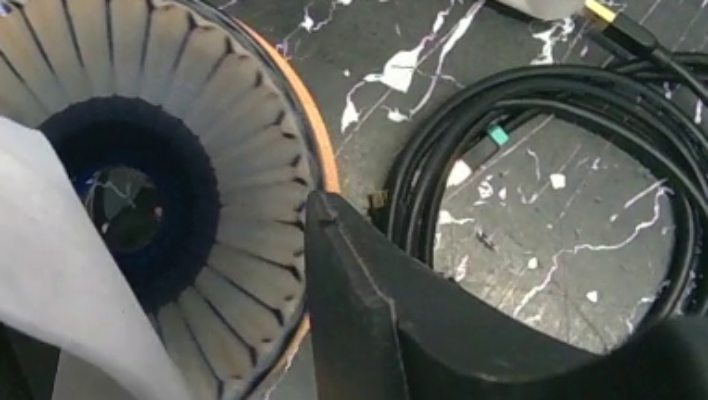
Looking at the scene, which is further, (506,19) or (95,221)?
(506,19)

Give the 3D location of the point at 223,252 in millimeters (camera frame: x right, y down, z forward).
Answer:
(-34, 13, 206)

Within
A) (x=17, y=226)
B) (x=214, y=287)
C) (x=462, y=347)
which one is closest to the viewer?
(x=462, y=347)

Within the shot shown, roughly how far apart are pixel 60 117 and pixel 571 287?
0.753 feet

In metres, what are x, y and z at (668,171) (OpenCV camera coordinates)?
(0.124, -0.013, 0.346)

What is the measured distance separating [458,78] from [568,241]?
8.1 cm

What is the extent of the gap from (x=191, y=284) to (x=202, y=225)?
15 millimetres

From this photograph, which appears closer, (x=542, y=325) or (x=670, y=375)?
(x=670, y=375)

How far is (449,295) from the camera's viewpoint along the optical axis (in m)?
0.098

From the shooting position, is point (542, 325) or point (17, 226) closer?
point (17, 226)

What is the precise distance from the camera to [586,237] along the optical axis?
13.97 inches

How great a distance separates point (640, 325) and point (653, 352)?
0.332 m

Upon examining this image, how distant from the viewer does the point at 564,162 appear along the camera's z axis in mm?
355

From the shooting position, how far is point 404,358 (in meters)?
0.078

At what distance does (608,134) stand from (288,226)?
0.636ft

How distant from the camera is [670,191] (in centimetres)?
35.6

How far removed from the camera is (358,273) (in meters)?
0.103

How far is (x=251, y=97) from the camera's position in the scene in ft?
0.681

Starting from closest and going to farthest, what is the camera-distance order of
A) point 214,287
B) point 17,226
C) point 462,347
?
point 462,347
point 17,226
point 214,287

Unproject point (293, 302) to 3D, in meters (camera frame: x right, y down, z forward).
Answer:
(-0.016, 0.025, 0.205)

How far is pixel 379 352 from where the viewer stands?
84 millimetres

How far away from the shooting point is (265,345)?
0.205m
